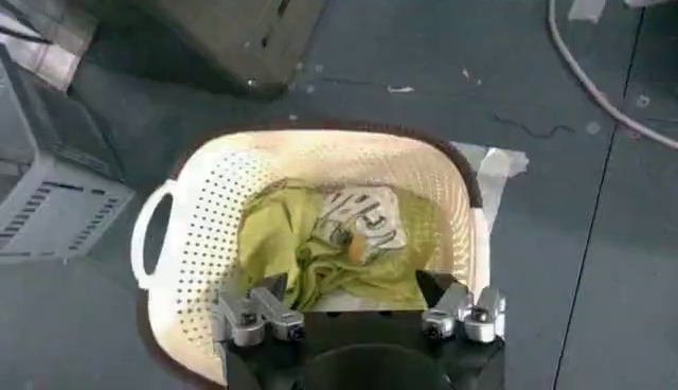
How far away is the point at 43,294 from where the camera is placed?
76.6cm

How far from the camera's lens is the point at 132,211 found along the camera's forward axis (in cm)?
70.9

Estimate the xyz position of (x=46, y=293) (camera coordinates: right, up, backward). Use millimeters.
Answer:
(-648, -206, -765)

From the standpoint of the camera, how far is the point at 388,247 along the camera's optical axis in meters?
0.508

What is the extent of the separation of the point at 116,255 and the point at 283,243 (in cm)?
42.9

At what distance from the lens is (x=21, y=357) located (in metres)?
0.756

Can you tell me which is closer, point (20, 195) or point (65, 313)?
point (20, 195)

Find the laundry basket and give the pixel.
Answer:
(190, 213)

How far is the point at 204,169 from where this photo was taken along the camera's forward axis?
460 millimetres

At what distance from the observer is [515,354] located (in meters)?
0.486

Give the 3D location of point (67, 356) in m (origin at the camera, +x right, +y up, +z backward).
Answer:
(-0.558, -0.321, -0.711)

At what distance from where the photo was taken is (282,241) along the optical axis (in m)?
0.518

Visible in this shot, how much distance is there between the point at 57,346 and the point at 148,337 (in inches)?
20.21

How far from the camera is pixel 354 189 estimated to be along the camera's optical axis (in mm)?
539

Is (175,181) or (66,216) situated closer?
(175,181)

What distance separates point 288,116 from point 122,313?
0.510 m

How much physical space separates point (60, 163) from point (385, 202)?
508 mm
